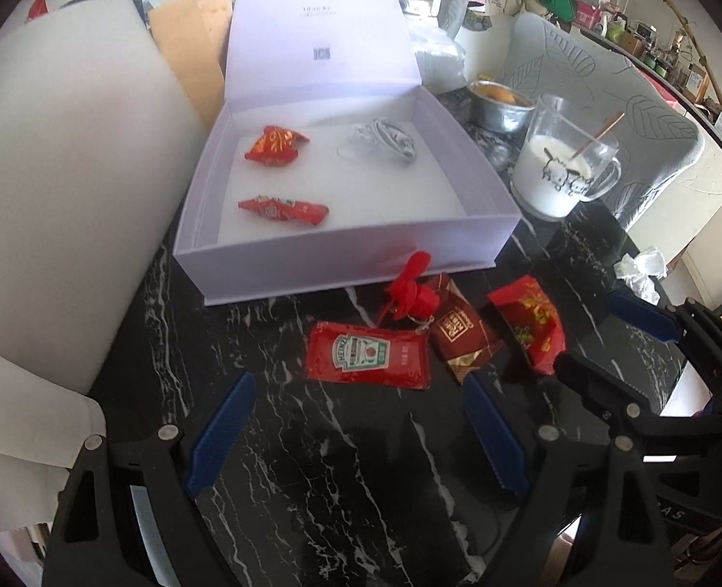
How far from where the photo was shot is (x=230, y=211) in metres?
0.23

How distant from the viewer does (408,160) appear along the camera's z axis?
0.911 ft

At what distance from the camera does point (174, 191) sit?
23.4cm

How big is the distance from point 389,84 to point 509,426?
1.118ft

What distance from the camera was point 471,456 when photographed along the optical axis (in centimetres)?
15.3

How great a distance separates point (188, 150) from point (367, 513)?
0.36m

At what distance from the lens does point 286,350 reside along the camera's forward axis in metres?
0.18

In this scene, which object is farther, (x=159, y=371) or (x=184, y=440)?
(x=159, y=371)

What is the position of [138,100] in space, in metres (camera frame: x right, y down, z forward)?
(-0.205, -0.177, 0.168)

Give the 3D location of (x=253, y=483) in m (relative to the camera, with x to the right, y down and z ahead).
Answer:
(-0.064, 0.114, 0.141)

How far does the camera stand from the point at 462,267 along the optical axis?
0.22 meters

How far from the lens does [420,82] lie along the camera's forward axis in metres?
0.28

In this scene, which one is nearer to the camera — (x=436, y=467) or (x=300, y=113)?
(x=436, y=467)

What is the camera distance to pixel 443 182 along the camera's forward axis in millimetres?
265

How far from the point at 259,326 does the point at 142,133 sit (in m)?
0.21

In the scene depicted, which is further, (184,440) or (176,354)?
(176,354)

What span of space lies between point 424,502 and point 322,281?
158mm

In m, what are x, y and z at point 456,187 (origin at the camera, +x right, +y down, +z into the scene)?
(0.089, -0.099, 0.253)

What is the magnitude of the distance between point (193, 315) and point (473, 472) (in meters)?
0.22

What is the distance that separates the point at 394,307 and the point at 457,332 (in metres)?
0.04

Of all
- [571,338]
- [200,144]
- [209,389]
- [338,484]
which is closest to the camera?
[338,484]

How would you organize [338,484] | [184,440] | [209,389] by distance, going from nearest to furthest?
[184,440] → [338,484] → [209,389]

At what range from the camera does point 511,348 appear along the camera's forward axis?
189mm
